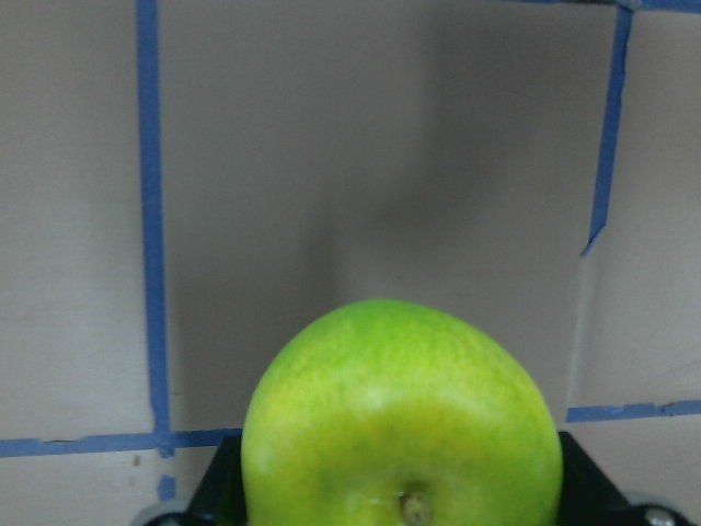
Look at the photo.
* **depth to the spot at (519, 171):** 26.8 cm.
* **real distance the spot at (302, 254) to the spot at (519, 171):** 12.3 cm.
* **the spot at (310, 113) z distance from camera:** 25.0 cm.
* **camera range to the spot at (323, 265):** 26.4 cm.
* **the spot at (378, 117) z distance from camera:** 25.4 cm.
